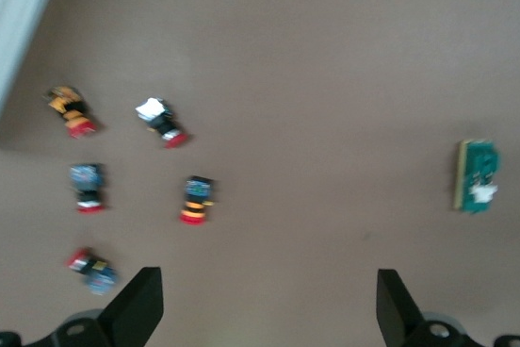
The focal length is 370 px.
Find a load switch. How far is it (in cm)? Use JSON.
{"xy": [478, 176], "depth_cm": 60.1}
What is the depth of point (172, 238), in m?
0.626
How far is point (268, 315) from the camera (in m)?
0.663
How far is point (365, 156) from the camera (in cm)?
62.5
